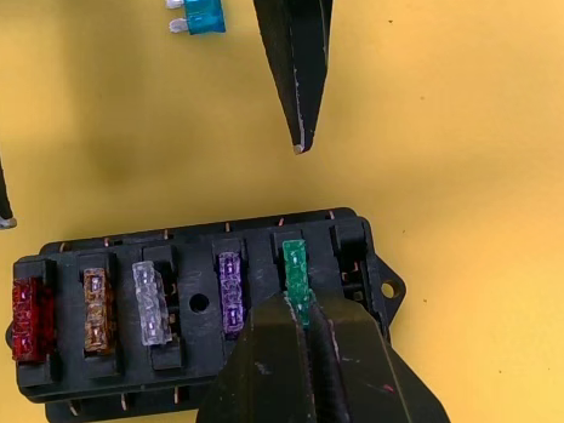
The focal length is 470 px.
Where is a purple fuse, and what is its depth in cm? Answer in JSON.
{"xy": [228, 258], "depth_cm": 11.1}
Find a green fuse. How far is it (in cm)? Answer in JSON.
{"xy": [298, 292], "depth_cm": 10.5}
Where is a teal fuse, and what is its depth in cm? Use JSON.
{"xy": [201, 1], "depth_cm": 15.3}
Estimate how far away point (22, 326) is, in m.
0.106
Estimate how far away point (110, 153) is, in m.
0.147
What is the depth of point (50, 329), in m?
0.112
